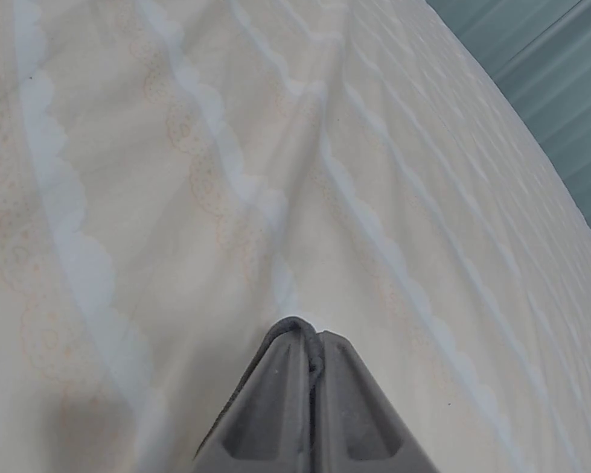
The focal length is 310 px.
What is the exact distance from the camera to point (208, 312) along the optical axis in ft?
0.374

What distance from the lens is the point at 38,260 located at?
0.089 meters

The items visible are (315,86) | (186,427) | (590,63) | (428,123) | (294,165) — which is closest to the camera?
(186,427)

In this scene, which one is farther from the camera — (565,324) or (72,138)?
(565,324)

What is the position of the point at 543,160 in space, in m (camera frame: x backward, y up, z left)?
(-0.682, 0.178, -0.665)

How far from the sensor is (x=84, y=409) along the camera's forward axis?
0.081 m

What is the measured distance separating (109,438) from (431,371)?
15.3 centimetres

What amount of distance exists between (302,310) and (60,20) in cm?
19.2

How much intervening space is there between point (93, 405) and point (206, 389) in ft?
0.120

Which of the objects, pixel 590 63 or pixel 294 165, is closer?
pixel 294 165

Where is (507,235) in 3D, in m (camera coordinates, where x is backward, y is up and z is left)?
(-0.300, -0.007, -0.228)

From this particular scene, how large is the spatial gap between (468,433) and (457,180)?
0.722 ft

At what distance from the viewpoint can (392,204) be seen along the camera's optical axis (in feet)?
0.667

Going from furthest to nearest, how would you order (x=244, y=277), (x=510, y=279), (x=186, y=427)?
(x=510, y=279) → (x=244, y=277) → (x=186, y=427)

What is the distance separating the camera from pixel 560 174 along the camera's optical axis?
1000 millimetres

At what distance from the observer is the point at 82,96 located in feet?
0.375

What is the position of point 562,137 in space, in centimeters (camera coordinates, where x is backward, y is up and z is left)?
(-93.3, 34.2, -104.3)

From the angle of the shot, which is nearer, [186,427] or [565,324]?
[186,427]

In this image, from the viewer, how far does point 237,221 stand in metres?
0.135

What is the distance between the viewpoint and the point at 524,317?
0.251 meters

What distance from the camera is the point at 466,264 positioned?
0.227 metres

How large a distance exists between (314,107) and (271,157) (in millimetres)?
61

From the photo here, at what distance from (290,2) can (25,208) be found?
286 mm
